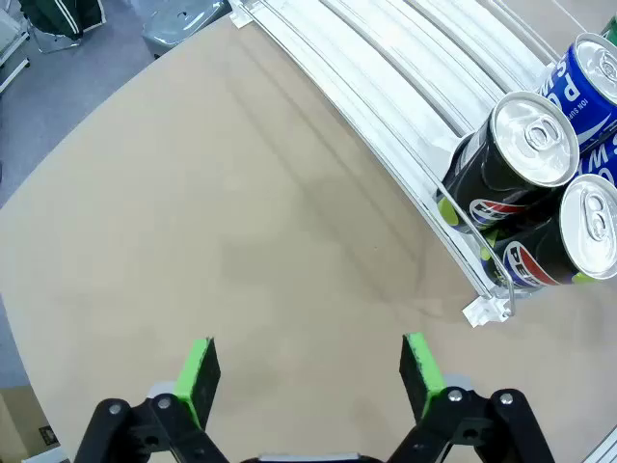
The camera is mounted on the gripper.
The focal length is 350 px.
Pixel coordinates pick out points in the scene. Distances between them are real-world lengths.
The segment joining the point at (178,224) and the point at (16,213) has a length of 25.3 cm.
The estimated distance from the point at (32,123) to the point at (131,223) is 194.2 cm.
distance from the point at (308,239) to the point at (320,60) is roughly 16.6 cm
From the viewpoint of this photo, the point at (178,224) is 28.4 cm away.
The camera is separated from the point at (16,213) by 31.8 cm.
